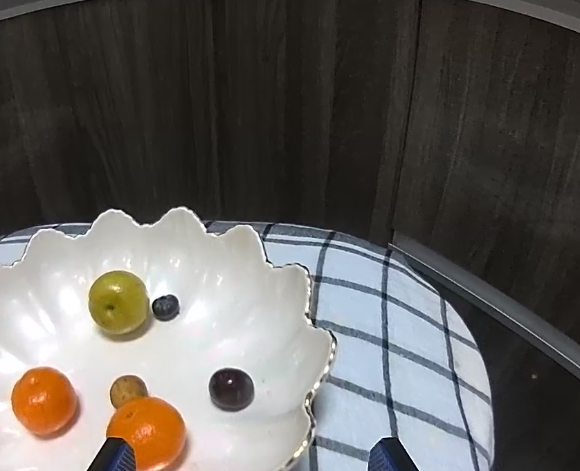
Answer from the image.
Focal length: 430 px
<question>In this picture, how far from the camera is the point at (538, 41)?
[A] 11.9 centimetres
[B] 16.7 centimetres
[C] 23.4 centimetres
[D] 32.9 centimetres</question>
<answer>D</answer>
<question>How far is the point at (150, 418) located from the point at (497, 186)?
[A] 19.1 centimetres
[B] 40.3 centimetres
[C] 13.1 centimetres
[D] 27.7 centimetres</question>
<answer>B</answer>
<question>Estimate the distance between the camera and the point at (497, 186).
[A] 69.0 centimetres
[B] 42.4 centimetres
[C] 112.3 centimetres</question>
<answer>B</answer>
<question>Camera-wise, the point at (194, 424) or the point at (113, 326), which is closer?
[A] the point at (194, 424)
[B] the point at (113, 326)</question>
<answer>A</answer>
